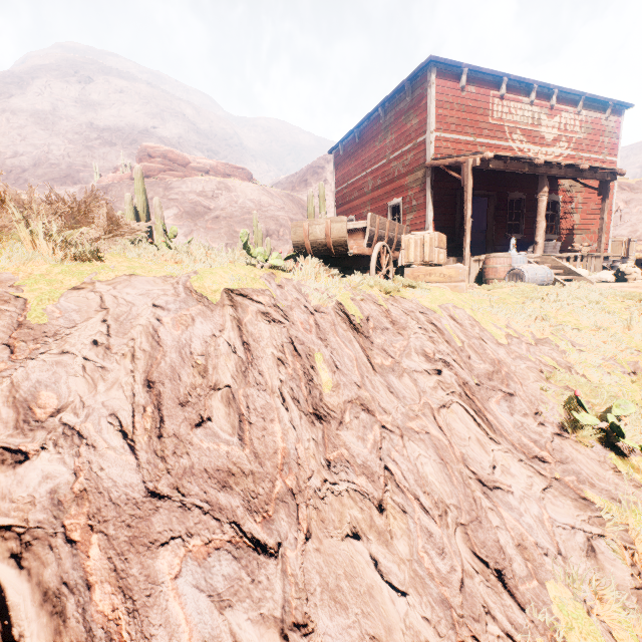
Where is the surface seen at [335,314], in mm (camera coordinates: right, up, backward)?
(137, 61, -3023)

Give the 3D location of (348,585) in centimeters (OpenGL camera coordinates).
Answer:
(13, -128, -156)

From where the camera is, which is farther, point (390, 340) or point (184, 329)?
point (390, 340)

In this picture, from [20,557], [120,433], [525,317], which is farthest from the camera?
[525,317]

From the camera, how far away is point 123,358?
167cm

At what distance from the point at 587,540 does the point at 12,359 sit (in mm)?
3692

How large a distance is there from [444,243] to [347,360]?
16.2ft

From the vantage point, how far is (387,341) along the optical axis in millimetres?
3283

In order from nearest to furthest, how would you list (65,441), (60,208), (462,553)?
(65,441) < (462,553) < (60,208)

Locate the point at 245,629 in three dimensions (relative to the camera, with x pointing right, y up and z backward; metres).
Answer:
(-0.29, -1.18, -1.22)

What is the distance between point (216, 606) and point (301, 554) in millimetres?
436

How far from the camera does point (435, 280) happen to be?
5.84 m

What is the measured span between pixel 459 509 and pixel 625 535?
1.43 m

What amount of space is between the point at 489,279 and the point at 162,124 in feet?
302

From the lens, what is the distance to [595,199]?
45.4ft

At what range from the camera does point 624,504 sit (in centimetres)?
248

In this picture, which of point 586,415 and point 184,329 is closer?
point 184,329

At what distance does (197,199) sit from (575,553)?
41910 mm

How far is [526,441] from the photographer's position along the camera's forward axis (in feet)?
9.73

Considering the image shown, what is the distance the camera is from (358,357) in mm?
2805

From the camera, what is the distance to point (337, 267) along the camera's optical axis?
20.9 feet

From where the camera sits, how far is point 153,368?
169 centimetres

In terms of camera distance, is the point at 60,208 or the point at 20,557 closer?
the point at 20,557
